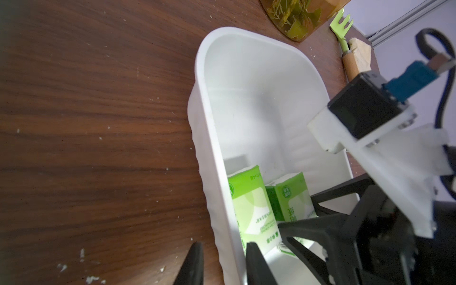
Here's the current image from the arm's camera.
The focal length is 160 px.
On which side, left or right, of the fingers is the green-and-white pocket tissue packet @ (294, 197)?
right

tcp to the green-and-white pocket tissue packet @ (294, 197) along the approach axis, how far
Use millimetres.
69 millimetres

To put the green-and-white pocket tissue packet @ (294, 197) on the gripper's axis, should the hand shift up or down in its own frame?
down

